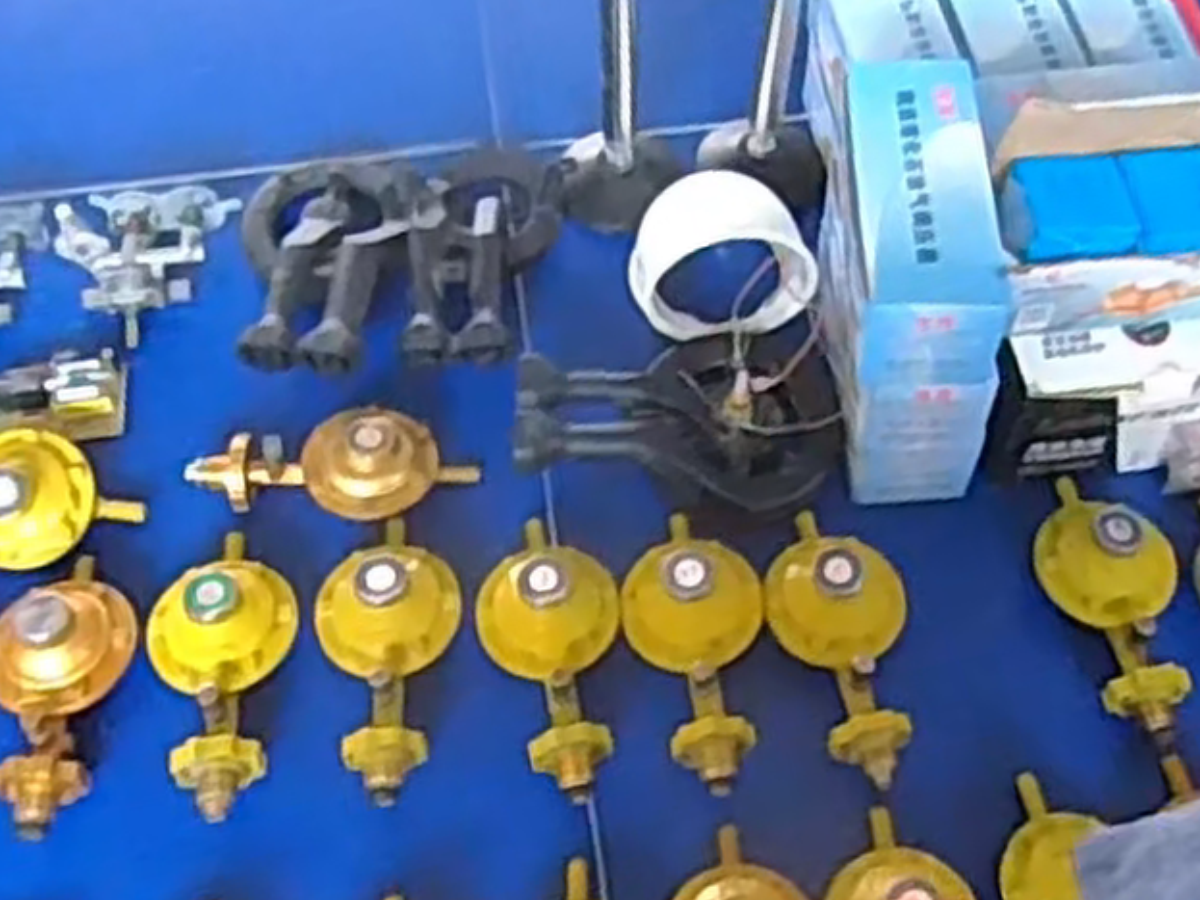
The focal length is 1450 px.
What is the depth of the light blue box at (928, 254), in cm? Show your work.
Opposite edges: (906, 61), (926, 502)
Real span ≈ 27.2 cm
Apparent span = √((926 - 906)² + (502 - 61)²) = 441 px
Depth = focal length × real span / apparent span = 1450 × 27.2 / 441 = 89.4 cm
